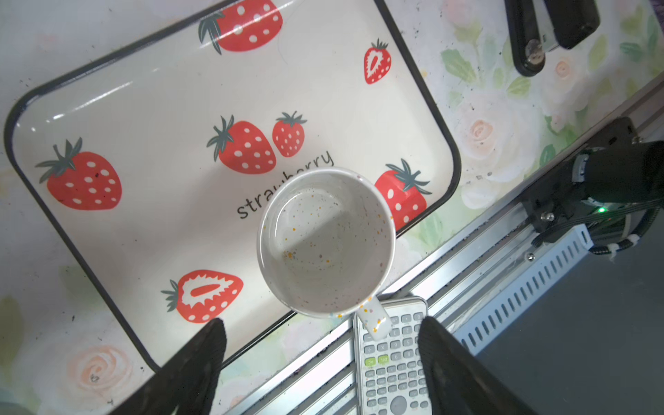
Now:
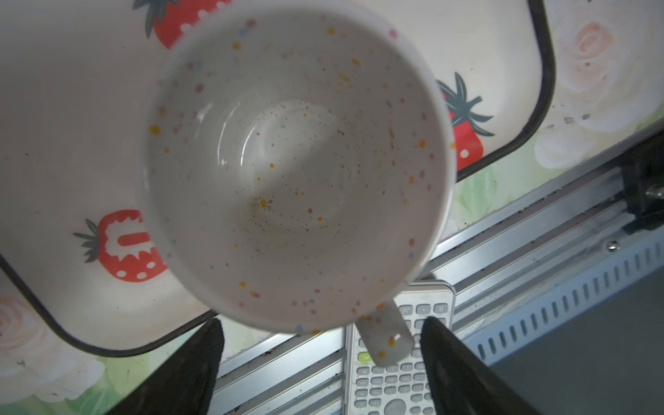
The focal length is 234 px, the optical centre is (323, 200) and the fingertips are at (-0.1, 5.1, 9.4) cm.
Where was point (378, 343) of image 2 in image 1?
[372, 324]
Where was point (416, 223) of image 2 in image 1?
[382, 255]
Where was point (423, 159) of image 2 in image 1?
[381, 223]
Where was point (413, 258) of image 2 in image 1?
[383, 272]
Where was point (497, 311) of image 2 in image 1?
[462, 316]
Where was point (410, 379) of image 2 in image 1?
[406, 377]
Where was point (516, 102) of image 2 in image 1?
[441, 171]
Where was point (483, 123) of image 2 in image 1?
[424, 186]
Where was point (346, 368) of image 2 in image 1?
[357, 377]
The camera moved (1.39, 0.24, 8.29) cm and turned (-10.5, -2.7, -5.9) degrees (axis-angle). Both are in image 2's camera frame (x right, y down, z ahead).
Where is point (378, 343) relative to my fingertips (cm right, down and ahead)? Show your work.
Match in image 1: (372, 324)
Lens distortion: small
Corrected for the turn = (372, 324) rotated by (10.5, 2.7, 5.9) degrees = (369, 279)
Disparity in y = 279 - 343 = -64 px
Pixels from centre = 279 - 200 = 79 px
Depth = (focal length * move down - pixels from centre * move ahead) / disparity = (234 * 0.24 - 79 * 8.29) / (-64) = (56.16 - 654.91) / (-64) = -598.75 / (-64) = 9.4 cm
Right of the camera ≈ 2.2 cm
Down from the camera ≈ 5.4 cm
From the fingertips = (right, down, depth) - fingertips = (2.2, 5.4, 9.4) - (-0.1, 5.1, 9.4) = (2.3, 0.3, 0.0) cm
Between the fingers? maybe
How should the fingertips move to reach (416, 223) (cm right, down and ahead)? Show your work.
Match in image 1: (382, 255)
Lens distortion: small
Corrected for the turn = (382, 255) rotated by (10.5, 2.7, 5.9) degrees = (388, 218)
Disparity in x = 388 - 416 = -28 px
Pixels from centre = 388 - 323 = 65 px
Depth = (focal length * move right - pixels from centre * move ahead) / disparity = (234 * 1.39 - 65 * 8.29) / (-28) = (325.26 - 538.85) / (-28) = -213.59 / (-28) = 7.6 cm
Right of the camera = (x - centre x) * depth / focal length = (416 - 323) * 7.6 / 234 = 3.0 cm
Down from the camera = (y - centre y) * depth / focal length = (223 - 200) * 7.6 / 234 = 0.7 cm
From the fingertips = (right, down, depth) - fingertips = (3.0, 0.7, 7.6) - (-0.1, 5.1, 9.4) = (3.1, -4.4, -1.8) cm
Between the fingers? no
